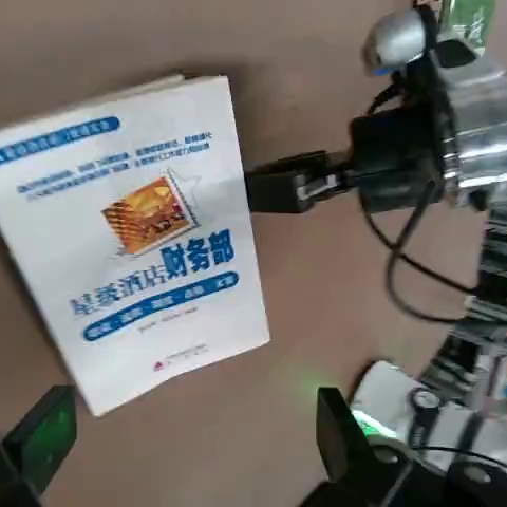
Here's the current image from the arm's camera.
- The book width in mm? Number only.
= 169
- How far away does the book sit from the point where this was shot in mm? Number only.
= 276
